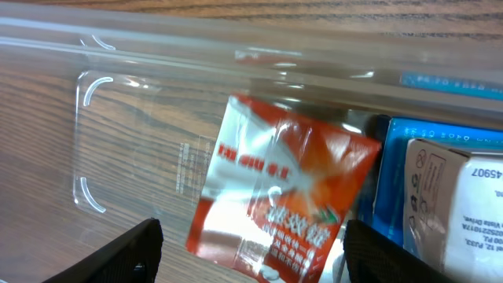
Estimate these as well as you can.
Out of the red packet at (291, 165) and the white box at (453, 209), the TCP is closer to the red packet.
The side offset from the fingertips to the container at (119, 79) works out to 4 inches to the left.
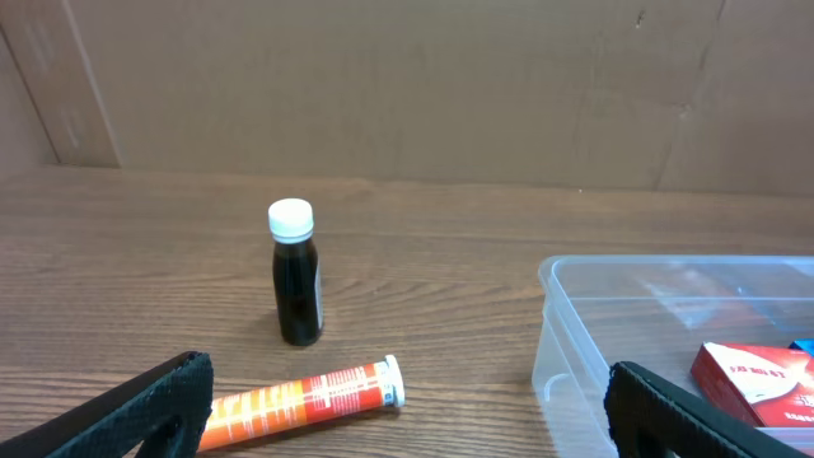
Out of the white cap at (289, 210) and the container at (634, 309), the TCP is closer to the white cap.
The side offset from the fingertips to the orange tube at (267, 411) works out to 3 inches to the left.
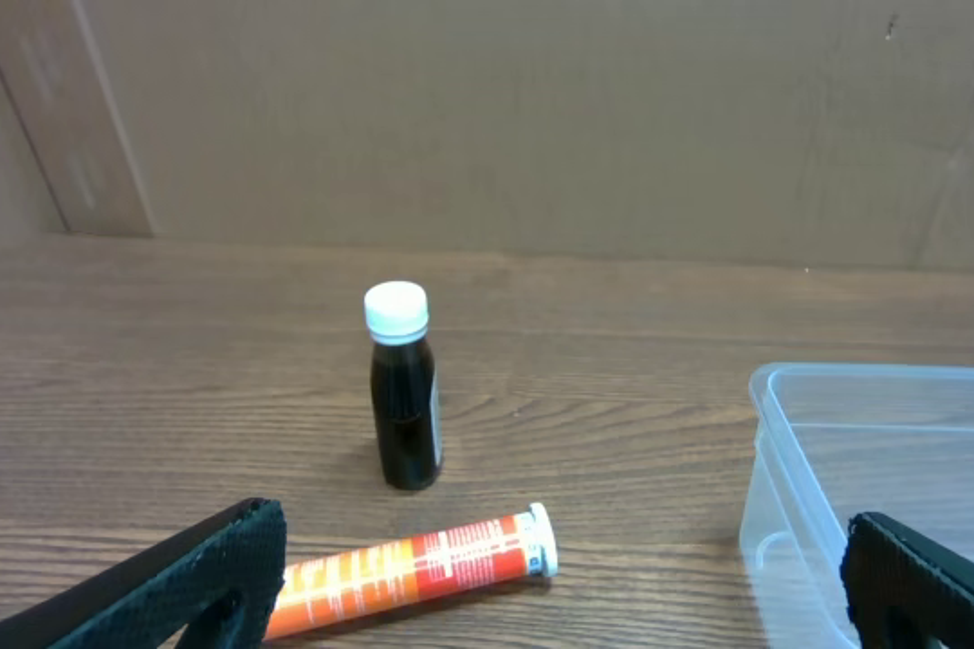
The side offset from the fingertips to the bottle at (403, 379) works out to 3 inches to the left.
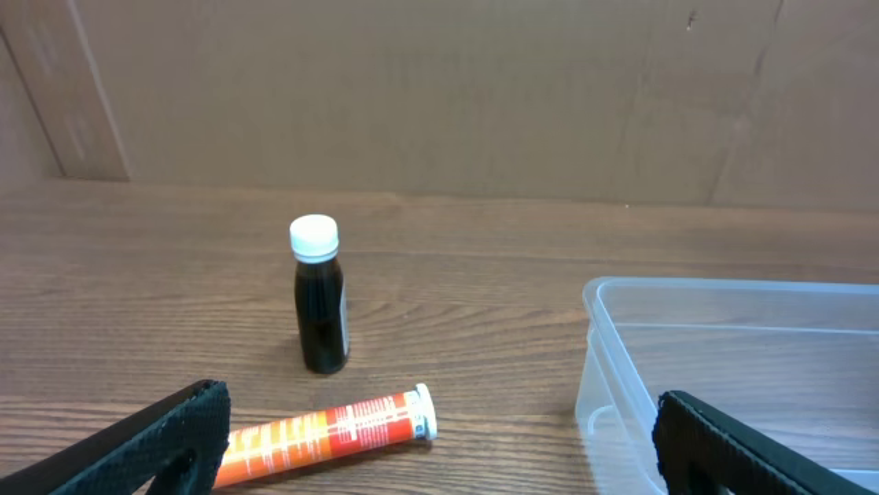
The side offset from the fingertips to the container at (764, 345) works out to 8 inches to the right.
